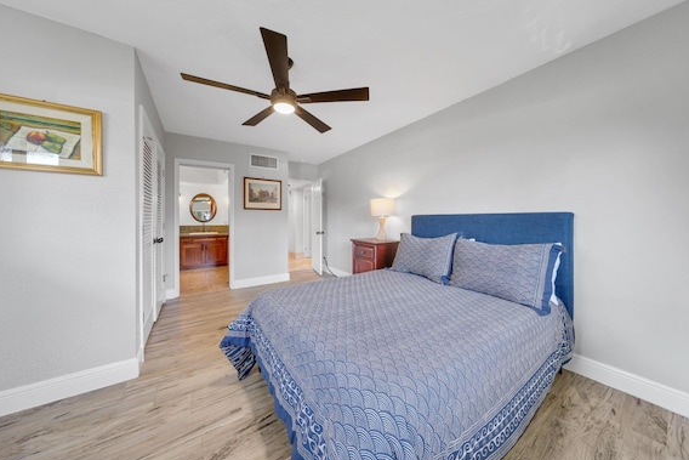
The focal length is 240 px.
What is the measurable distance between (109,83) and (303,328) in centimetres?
229

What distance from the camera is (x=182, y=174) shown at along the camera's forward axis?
235 inches

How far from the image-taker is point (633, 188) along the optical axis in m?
1.71

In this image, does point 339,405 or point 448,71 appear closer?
point 339,405

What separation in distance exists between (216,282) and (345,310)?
3954mm

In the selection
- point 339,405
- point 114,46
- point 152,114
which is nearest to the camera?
point 339,405

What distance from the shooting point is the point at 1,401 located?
5.03 ft

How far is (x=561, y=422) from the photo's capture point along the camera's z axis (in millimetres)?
1543

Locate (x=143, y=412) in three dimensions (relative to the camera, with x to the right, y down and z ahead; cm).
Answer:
(-130, 117, 161)

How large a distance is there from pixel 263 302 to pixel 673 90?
3.08m

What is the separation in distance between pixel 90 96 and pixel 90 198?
0.74 meters

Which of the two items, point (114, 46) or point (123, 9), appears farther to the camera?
point (114, 46)

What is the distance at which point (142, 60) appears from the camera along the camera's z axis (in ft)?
6.51

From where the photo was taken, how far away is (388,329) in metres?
1.34

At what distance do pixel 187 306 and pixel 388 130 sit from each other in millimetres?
3849

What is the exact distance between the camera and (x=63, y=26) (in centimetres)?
162

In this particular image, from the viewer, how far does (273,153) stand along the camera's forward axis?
4.48m

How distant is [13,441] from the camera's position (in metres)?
1.38

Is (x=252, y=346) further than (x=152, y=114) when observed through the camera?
No

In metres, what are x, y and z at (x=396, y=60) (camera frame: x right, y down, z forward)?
(0.43, -1.45, 2.00)

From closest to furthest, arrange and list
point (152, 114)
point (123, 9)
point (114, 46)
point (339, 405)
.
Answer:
point (339, 405) → point (123, 9) → point (114, 46) → point (152, 114)

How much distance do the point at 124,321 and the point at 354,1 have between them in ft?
9.13

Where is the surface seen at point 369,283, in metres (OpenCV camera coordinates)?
(0.22, 0.48, 2.26)
